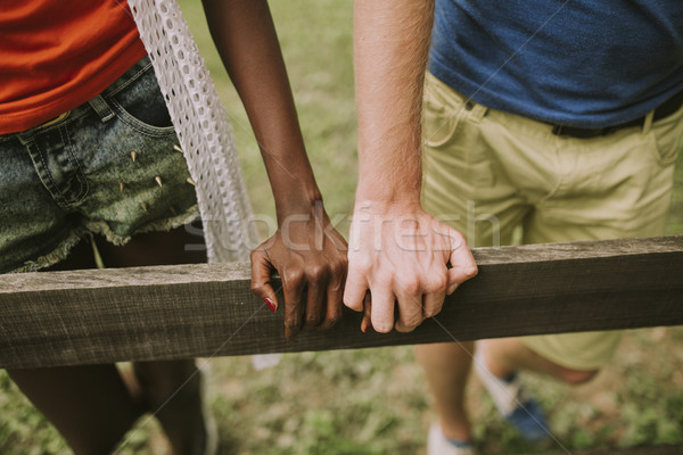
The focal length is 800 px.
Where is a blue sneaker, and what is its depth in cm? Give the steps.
Pixel: (513, 402)
Edge pixels: (475, 355), (545, 438)
Apparent span = √((545 − 475)² + (438 − 355)²) = 109 px
Actual span ≈ 24.0 cm
Distance = focal length × actual span / apparent span = 800 × 24.0 / 109 = 176.1 cm
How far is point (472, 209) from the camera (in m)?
1.363
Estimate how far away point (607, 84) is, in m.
1.179
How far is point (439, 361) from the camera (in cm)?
153.5
